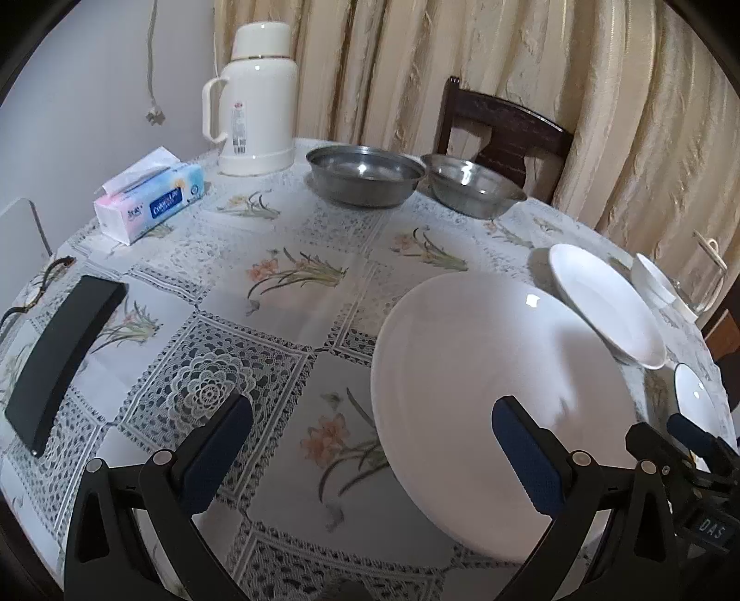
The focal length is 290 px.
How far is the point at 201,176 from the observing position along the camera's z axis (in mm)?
274

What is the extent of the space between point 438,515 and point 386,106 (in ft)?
2.57

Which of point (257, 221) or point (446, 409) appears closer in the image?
point (446, 409)

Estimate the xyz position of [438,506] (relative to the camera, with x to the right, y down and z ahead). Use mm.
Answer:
(28, 81, 97)

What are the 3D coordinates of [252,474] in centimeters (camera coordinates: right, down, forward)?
(-5.8, 7.9, 11.4)

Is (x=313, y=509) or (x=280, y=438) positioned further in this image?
(x=280, y=438)

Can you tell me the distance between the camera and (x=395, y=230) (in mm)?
290

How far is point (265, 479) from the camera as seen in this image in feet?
0.38

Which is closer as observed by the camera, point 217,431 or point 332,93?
point 217,431

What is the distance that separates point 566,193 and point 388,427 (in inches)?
29.73

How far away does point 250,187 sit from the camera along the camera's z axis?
0.32m

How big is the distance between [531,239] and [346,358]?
0.33 meters

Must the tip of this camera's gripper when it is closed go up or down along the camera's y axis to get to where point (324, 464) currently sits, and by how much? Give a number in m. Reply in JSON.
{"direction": "down", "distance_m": 0.041}

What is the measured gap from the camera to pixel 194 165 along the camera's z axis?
0.26 m

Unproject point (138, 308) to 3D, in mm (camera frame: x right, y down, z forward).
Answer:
(-180, -4, 166)

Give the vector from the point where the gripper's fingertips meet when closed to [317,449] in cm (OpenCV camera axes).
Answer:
(-2.7, 3.5, 0.1)

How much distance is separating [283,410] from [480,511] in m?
0.11

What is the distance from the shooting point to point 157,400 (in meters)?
0.13

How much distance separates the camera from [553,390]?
170 mm

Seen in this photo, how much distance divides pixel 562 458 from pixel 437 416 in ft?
0.27

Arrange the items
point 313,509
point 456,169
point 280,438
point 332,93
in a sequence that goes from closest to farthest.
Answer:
point 313,509, point 280,438, point 456,169, point 332,93

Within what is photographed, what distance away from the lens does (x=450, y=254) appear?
276mm

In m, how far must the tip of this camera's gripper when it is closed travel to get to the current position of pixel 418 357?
0.04

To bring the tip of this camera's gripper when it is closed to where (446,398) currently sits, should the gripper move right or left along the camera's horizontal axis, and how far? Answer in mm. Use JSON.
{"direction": "right", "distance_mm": 43}

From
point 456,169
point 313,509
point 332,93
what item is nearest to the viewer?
point 313,509

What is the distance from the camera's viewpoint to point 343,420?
0.14 meters

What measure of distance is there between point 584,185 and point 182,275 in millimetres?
828
